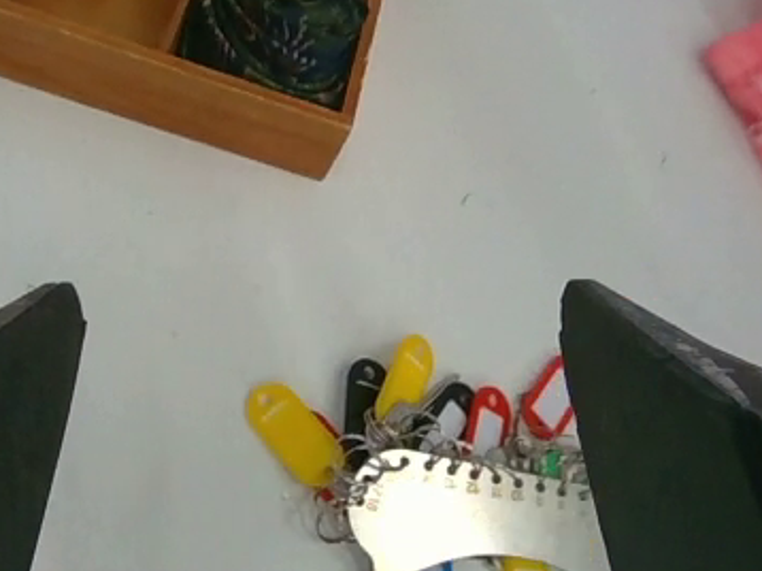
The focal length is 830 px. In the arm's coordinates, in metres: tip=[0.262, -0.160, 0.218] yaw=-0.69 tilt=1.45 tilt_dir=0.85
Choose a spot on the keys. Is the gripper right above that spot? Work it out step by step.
Keys: at (369, 420)
Spot straight below the gripper: (167, 517)
Offset right in the picture ≈ 0.077 m
Offset up in the picture ≈ 0.039 m
Picture right, in the arm's axes = (cos(yaw), sin(yaw)) = (cos(-0.69), sin(-0.69)) = (0.771, -0.637)
Picture up, in the arm's axes = (-sin(yaw), cos(yaw)) = (0.637, 0.771)
Move = offset right × picture right + offset up × picture up = 0.077 × (0.771, -0.637) + 0.039 × (0.637, 0.771) = (0.084, -0.019) m
Target = tip + move = (0.262, -0.160) + (0.084, -0.019) = (0.346, -0.179) m
Length of the move = √(0.084² + (-0.019)²) = 0.086 m
Lined up (within 0.02 m)? 0.086 ≥ 0.02, so no
